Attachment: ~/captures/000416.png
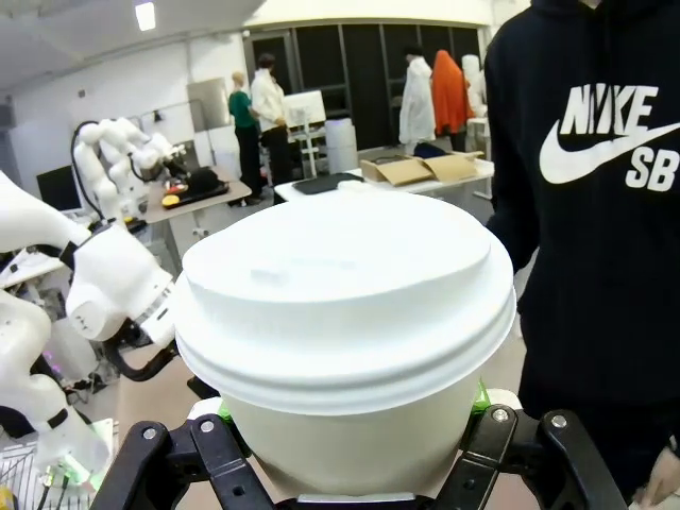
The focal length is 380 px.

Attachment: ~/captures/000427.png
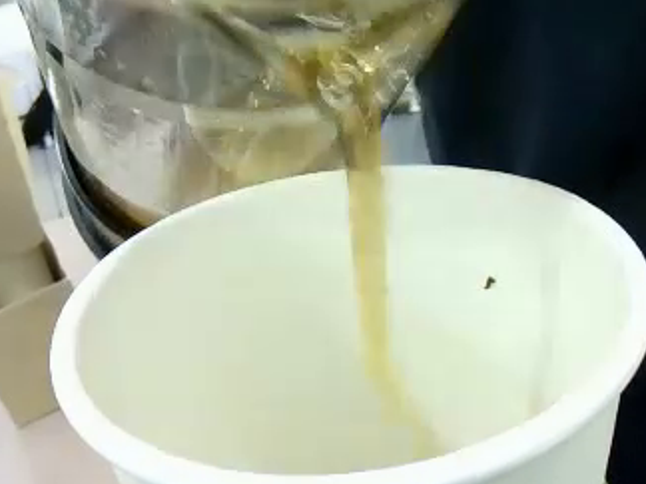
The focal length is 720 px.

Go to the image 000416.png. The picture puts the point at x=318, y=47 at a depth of 5.9 m.
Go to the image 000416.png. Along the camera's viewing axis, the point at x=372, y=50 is 6.3 m out.
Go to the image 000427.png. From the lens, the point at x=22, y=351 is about 0.5 m away.
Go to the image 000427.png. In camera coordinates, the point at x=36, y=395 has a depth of 0.5 m.
